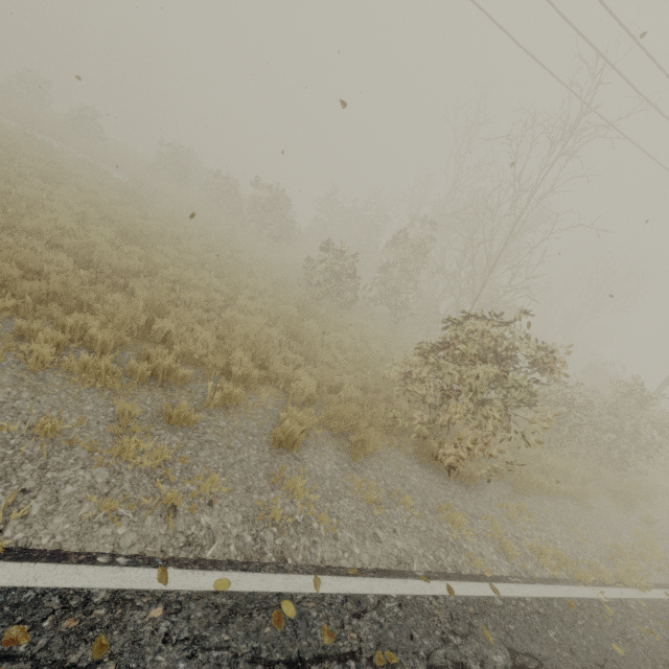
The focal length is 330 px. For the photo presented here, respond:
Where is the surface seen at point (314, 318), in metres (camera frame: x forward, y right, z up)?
(10.64, -0.65, 0.52)

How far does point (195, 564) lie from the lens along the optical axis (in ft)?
9.48

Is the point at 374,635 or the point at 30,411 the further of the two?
the point at 30,411

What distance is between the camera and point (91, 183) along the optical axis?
13242mm

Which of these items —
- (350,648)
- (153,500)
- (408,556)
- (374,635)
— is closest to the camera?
(350,648)

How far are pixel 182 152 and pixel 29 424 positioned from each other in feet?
89.8

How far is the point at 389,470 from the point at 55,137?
91.4 ft

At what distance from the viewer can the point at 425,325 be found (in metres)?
18.2

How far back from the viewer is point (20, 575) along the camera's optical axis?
228cm

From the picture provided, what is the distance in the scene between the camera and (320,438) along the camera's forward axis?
5.61m

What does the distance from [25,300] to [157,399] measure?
259cm

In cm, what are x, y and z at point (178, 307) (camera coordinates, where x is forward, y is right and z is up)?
(715, -334, 57)

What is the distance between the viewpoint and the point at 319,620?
9.55 ft

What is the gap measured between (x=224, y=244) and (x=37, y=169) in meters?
6.64

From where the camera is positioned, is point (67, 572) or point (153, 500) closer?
point (67, 572)

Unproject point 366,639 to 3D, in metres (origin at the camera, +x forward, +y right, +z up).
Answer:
(2.95, 0.28, -2.68)

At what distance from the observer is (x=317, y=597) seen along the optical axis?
3.09 metres

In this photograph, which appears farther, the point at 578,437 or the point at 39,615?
the point at 578,437

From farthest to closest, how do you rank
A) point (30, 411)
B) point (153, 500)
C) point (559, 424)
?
point (559, 424) → point (30, 411) → point (153, 500)

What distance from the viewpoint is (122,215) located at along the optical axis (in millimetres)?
10508

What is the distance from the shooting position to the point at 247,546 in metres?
3.34

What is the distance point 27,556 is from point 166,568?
95 centimetres
